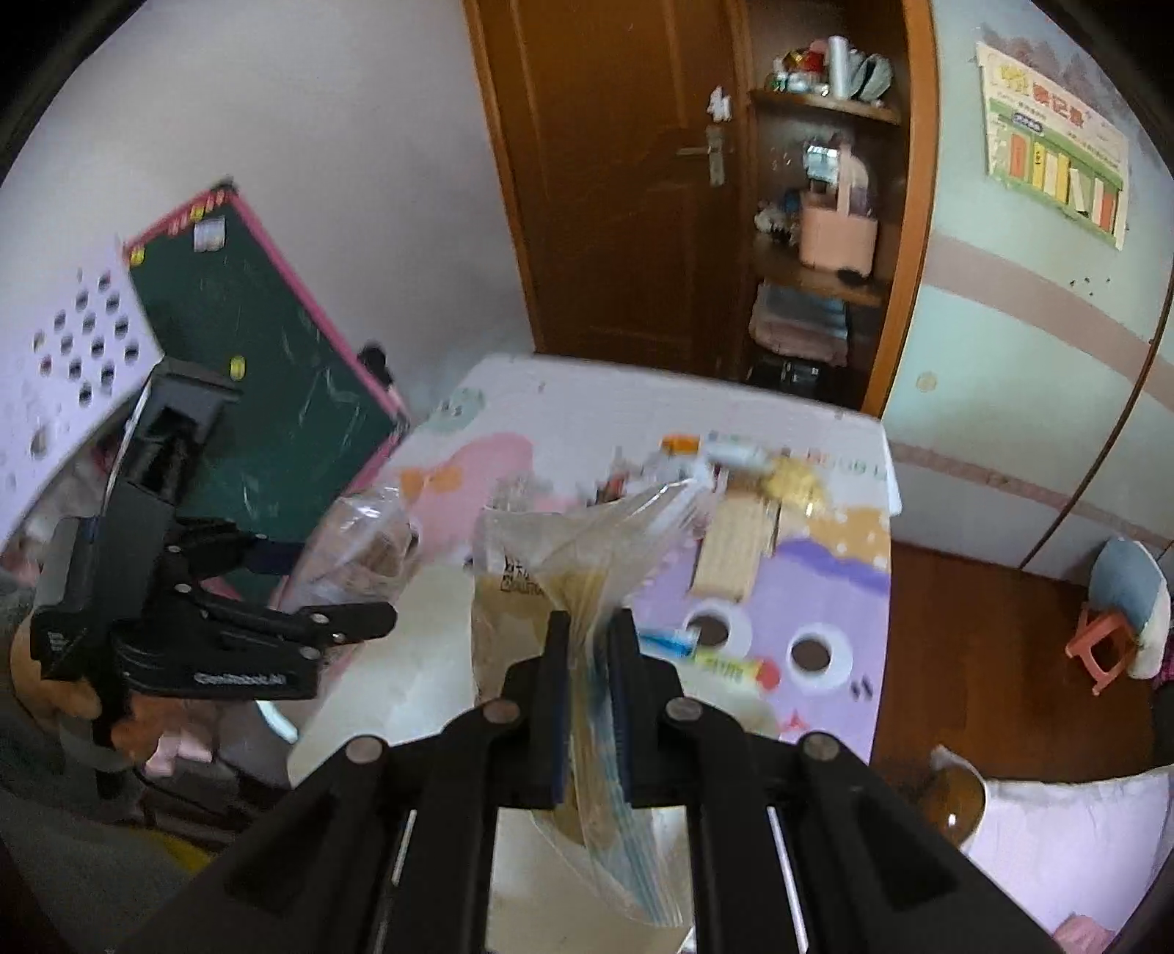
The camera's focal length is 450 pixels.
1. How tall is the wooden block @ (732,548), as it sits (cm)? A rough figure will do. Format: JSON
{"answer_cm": 2}
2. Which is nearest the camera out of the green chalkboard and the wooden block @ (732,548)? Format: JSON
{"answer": "wooden block"}
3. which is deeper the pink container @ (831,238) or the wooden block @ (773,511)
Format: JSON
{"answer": "pink container"}
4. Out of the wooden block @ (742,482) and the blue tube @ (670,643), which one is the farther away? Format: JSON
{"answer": "wooden block"}
